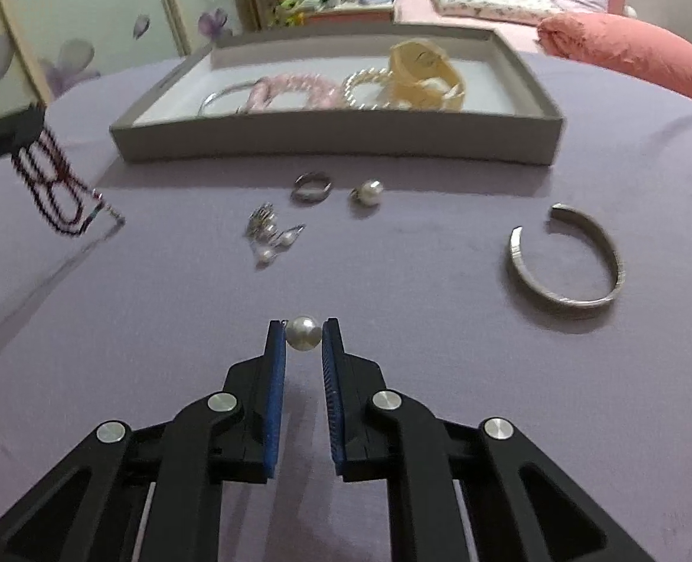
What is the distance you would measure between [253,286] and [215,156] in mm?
125

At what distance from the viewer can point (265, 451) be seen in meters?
0.07

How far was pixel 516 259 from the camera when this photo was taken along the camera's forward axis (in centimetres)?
15.7

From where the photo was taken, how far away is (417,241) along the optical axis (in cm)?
17.7

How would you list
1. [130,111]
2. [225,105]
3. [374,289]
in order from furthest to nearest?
[225,105]
[130,111]
[374,289]

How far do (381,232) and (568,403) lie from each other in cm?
12.1

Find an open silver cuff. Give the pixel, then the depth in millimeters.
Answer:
(568, 264), 159 millimeters

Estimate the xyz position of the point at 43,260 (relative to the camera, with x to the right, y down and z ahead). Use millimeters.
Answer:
(-210, -8, 191)

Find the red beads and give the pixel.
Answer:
(60, 188)

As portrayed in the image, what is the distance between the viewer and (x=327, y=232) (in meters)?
0.18

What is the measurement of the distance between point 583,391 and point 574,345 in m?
0.02

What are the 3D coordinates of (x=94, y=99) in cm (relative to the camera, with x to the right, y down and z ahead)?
(-35.7, -25.3, 38.1)

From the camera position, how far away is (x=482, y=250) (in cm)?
17.0

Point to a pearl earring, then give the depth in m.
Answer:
(368, 193), 0.189 m

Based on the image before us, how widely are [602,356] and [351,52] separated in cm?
35.3

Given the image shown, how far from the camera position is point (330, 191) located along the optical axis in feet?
0.67

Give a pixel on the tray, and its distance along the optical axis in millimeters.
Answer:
(335, 140), 213 millimeters

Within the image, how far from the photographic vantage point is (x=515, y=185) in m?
0.20

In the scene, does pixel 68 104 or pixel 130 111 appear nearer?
pixel 130 111

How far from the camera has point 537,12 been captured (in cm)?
117.4

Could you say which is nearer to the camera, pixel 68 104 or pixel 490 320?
pixel 490 320

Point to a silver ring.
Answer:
(312, 186)
